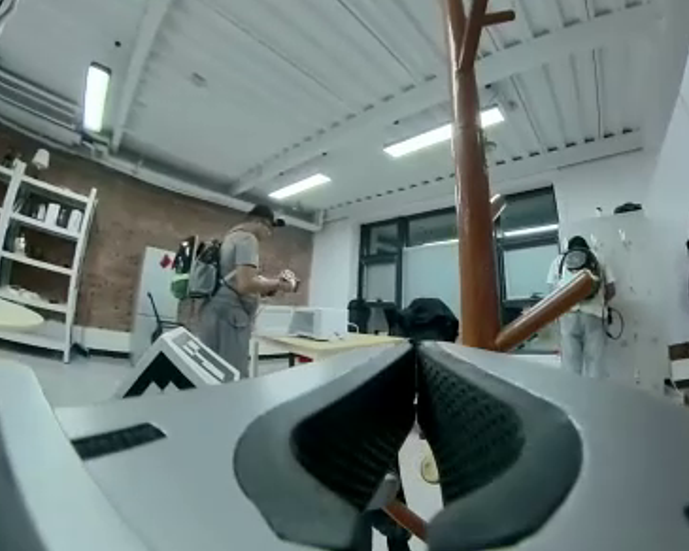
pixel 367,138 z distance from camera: 3.01 m
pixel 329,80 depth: 2.12 m
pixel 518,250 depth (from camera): 3.32 m
